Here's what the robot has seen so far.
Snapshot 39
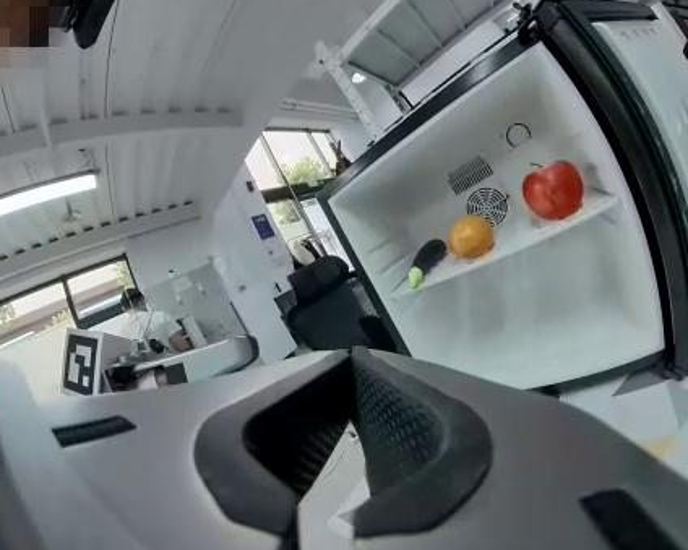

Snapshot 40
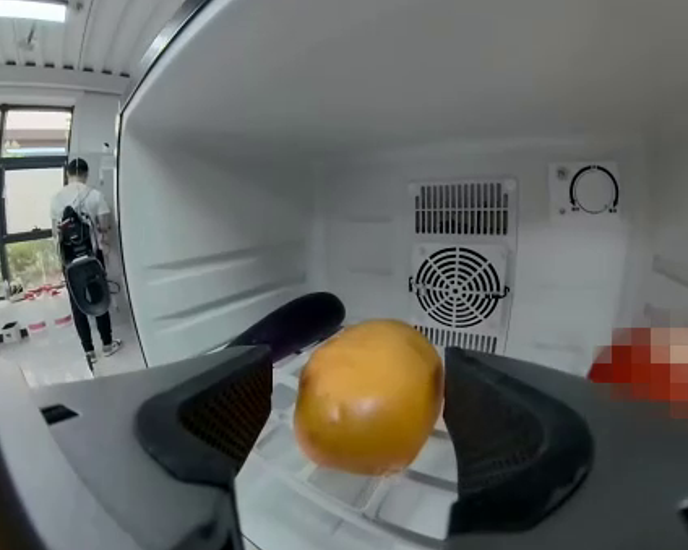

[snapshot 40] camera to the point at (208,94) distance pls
9.8cm
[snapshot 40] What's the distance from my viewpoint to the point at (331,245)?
29.0cm
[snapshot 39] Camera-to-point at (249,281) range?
340.3cm
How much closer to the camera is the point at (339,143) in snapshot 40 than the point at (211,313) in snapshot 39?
265.6cm
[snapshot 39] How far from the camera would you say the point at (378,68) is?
91.9cm
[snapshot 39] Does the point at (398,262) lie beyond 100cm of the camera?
no
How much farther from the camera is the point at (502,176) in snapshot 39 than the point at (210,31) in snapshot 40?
33.4cm
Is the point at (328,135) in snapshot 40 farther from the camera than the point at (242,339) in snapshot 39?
no
